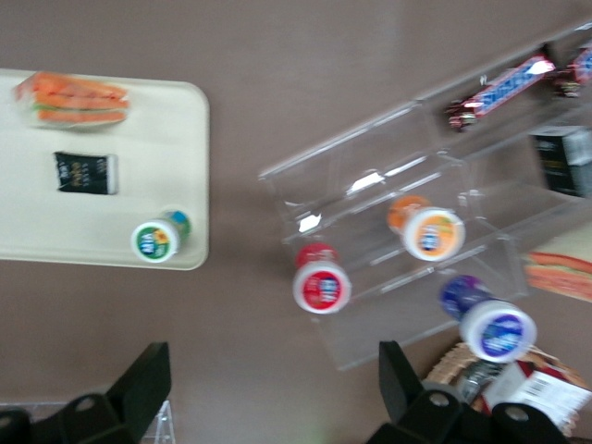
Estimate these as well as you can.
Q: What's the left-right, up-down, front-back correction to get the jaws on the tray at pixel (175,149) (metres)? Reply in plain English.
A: In gripper coordinates, the offset from the fingertips to the tray is 0.167 m left, 0.111 m up and 0.360 m forward.
